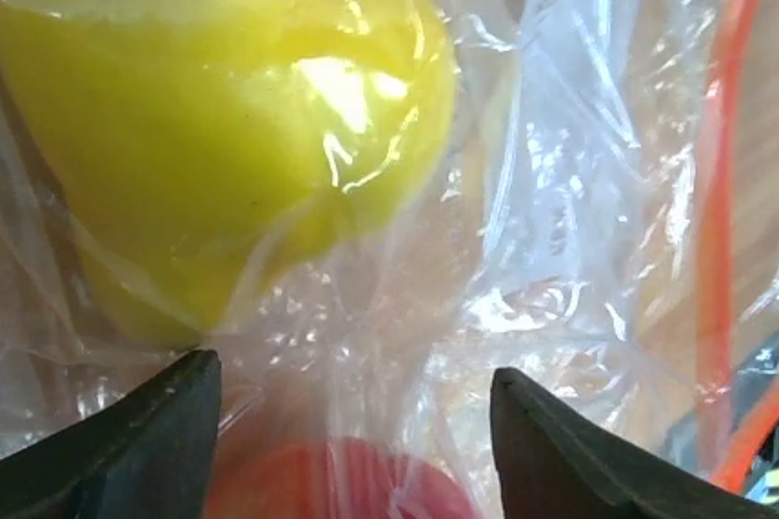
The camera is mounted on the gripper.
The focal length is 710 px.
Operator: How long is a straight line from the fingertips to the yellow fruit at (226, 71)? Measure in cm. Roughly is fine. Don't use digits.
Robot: Eight centimetres.
